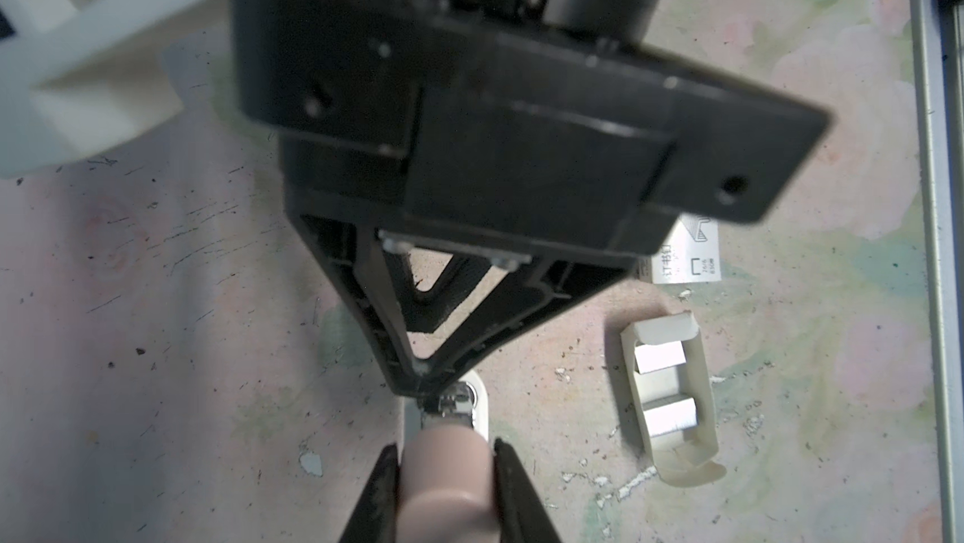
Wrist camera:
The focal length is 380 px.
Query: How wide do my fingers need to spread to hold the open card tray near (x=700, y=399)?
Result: roughly 0.037 m
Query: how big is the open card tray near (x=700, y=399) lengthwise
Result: roughly 0.075 m
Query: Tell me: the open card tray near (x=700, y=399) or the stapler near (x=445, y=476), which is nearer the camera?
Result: the stapler
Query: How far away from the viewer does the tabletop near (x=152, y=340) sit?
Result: roughly 0.181 m
